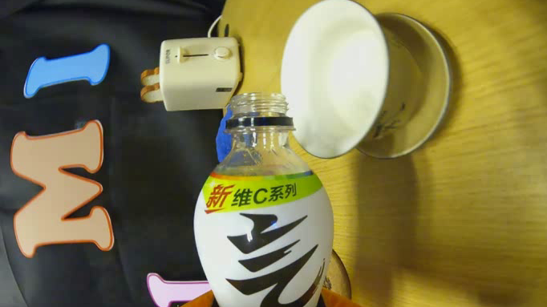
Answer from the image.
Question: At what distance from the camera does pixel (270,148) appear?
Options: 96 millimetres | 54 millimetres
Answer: 96 millimetres

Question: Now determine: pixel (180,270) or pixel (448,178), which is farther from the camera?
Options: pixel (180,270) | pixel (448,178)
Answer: pixel (180,270)

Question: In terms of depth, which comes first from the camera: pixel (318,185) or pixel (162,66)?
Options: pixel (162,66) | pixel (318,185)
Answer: pixel (318,185)

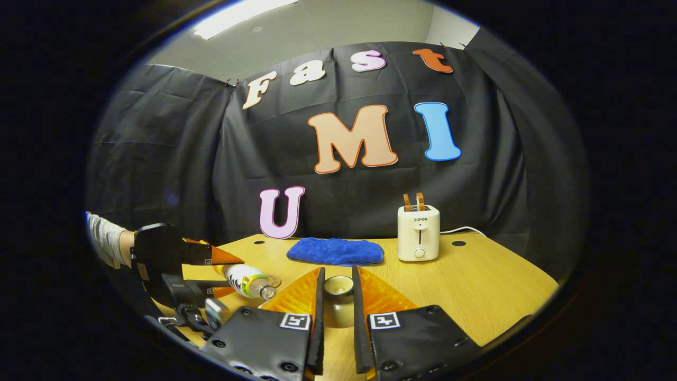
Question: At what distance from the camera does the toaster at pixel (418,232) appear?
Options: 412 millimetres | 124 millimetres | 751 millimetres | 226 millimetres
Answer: 412 millimetres

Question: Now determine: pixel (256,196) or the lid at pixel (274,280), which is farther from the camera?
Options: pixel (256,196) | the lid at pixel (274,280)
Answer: pixel (256,196)

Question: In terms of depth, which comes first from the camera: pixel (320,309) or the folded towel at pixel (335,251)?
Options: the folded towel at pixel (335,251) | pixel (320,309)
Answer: pixel (320,309)

